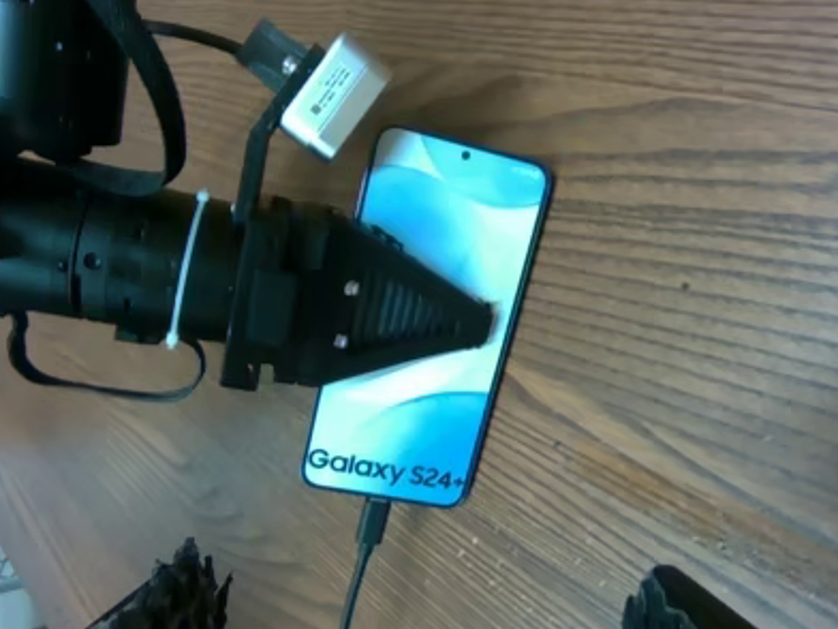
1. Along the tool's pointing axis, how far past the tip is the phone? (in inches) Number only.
8.4
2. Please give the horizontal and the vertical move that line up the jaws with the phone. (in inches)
right: 0.2; up: 0.3
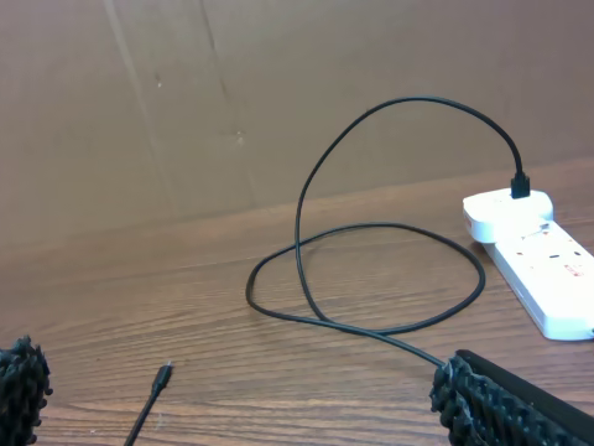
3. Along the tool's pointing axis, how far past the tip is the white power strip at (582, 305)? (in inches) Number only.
6.4
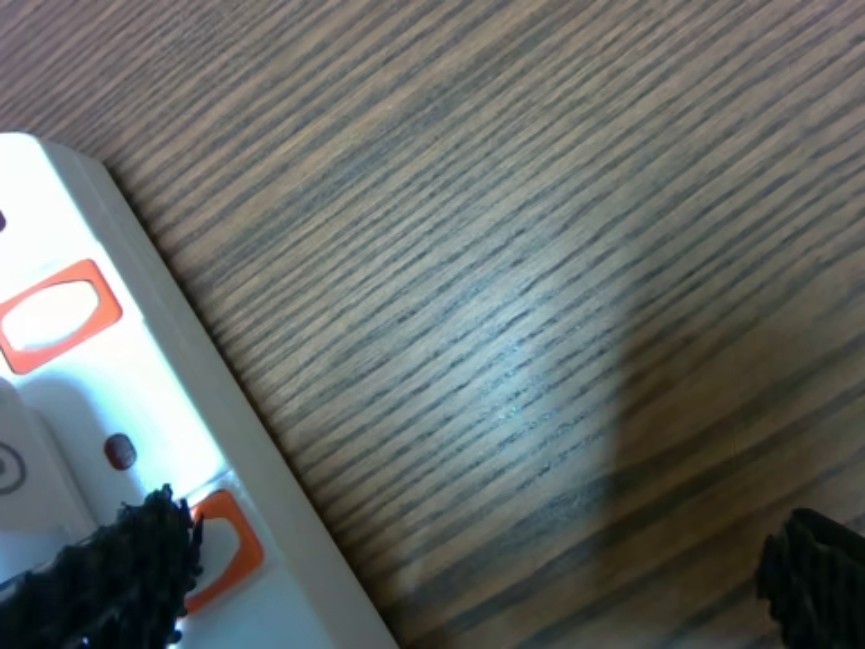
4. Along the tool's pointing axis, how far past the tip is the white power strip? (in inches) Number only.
1.2
